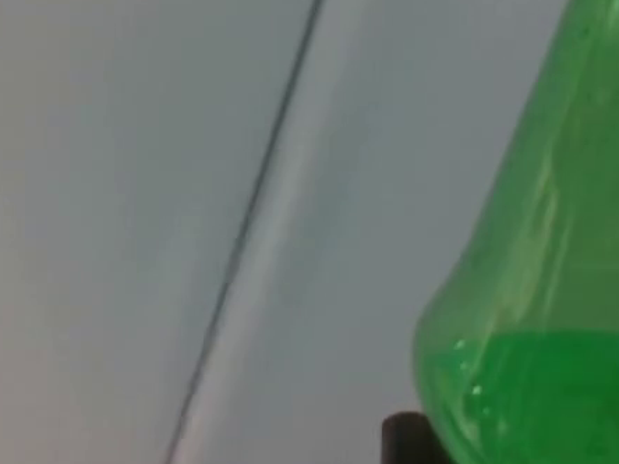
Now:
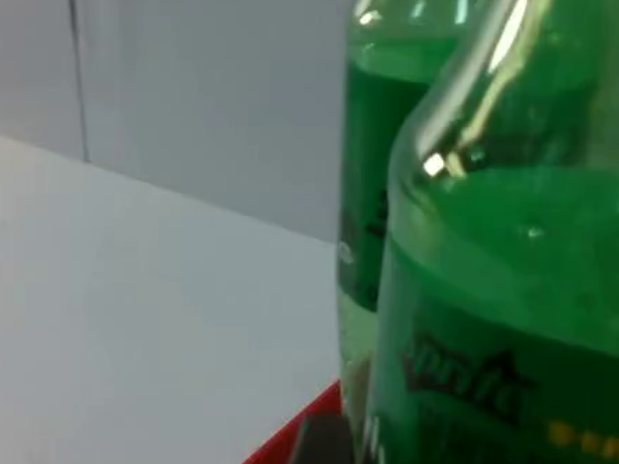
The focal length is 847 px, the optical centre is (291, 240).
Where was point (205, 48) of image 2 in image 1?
out of view
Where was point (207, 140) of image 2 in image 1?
out of view
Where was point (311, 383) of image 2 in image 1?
out of view
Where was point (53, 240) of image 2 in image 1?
out of view
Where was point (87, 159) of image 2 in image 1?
out of view
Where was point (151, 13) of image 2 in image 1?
out of view
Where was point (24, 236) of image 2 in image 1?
out of view
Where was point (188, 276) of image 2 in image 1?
out of view
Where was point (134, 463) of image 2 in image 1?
out of view
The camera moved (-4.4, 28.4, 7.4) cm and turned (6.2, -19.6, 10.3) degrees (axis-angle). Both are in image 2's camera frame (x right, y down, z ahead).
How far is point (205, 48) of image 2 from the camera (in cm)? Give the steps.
Same point in image 1: out of view, so can't triangulate
Depth ≈ 52.3 cm
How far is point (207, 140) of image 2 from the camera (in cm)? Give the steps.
Same point in image 1: out of view, so can't triangulate
Depth ≈ 54.6 cm
